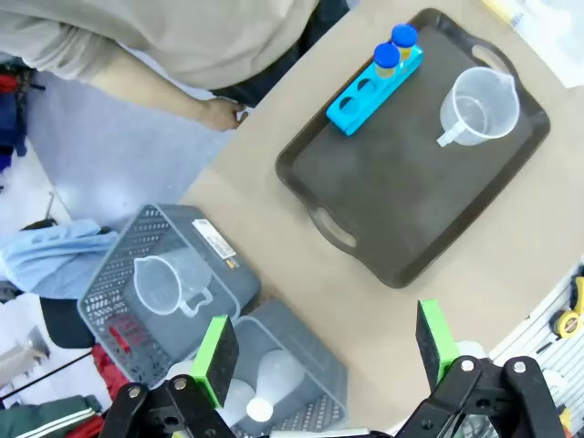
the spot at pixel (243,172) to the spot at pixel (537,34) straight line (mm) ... 599
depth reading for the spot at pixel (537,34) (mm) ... 404
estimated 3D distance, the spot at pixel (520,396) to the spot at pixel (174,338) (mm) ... 665
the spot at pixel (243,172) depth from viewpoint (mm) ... 560
